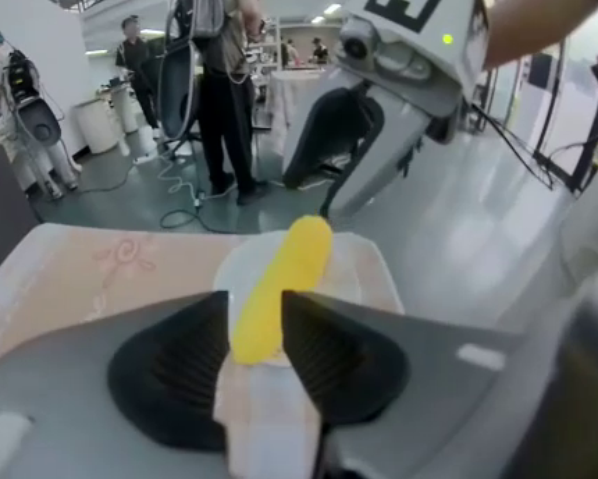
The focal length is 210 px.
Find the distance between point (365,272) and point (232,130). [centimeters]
103.1 centimeters
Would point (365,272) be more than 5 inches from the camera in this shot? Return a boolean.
true
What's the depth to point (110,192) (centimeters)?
135.5 centimeters
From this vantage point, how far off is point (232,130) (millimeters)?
969 millimeters
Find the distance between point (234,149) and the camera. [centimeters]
106.4 centimeters
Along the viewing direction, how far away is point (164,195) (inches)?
54.8 inches
